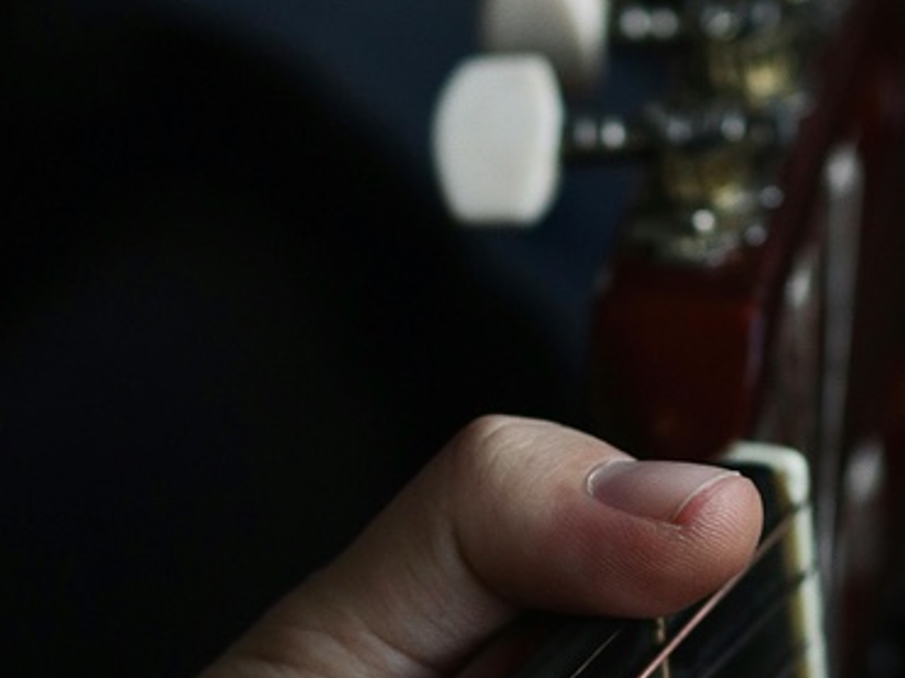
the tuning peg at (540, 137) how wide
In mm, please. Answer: 19mm
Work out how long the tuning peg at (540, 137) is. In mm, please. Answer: 42mm
